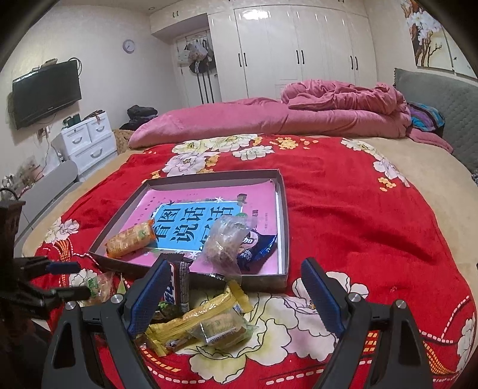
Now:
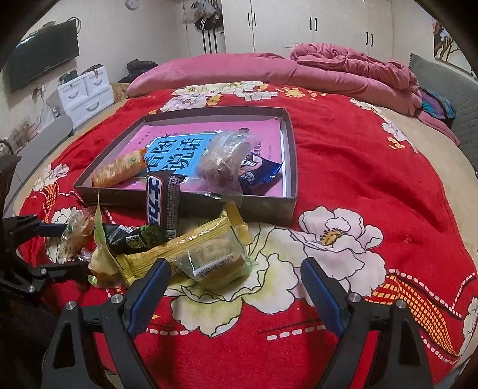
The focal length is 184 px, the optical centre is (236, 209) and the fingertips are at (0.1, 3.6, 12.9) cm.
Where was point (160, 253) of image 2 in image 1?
[178, 325]
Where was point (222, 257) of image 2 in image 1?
[227, 329]
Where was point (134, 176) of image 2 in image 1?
[145, 246]
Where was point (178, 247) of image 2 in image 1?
[192, 320]
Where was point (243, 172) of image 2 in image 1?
[241, 251]
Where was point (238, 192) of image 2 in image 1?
[238, 273]
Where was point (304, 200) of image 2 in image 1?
[296, 266]
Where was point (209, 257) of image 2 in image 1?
[217, 330]
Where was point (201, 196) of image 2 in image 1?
[207, 276]
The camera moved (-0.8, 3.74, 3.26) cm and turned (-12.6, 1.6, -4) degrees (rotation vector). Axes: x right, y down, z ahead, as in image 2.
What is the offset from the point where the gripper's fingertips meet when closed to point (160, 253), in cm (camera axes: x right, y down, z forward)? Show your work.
Same point in image 1: (178, 325)
Lens distortion: too large to triangulate
Estimated depth ≈ 12.7 cm
Right of the camera ≈ -5.7 cm
Down from the camera ≈ 3.3 cm
From the fingertips = (right, down, depth) − fingertips = (-5.7, 3.3, 12.7) − (0.1, 3.6, 12.9) = (-5.8, -0.3, -0.2) cm
Between the fingers? no
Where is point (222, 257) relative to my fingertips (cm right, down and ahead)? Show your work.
Same point in image 1: (227, 329)
Lens distortion: too large to triangulate
Estimated depth ≈ 11.3 cm
Right of the camera = (x − centre x) × depth ÷ focal length = (222 − 236) × 11.3 ÷ 184 = -0.9 cm
Down from the camera = (y − centre y) × depth ÷ focal length = (257 − 209) × 11.3 ÷ 184 = 2.9 cm
From the fingertips = (right, down, depth) − fingertips = (-0.9, 2.9, 11.3) − (0.1, 3.6, 12.9) = (-1.0, -0.7, -1.6) cm
Between the fingers? maybe
